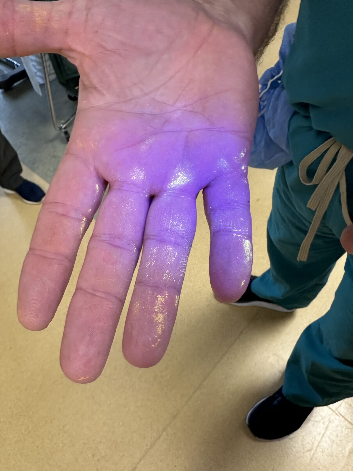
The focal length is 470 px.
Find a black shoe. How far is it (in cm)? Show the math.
Location: (276, 417)
Edges: (246, 424), (313, 408)
Size in the image = √((313 - 246)² + (424 - 408)²) = 69 px
Physical size ≈ 17.1 cm
Distance = focal length · physical size / size in the image = 470 · 17.1 / 69 = 116.5 cm
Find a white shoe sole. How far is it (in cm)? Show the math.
Location: (263, 305)
Edges: (229, 302), (294, 310)
Size in the image = √((294 - 229)² + (310 - 302)²) = 65 px
Physical size ≈ 18.9 cm
Distance = focal length · physical size / size in the image = 470 · 18.9 / 65 = 136.7 cm
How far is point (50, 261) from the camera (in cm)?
71.8
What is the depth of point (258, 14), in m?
0.875
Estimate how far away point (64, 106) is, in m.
1.920
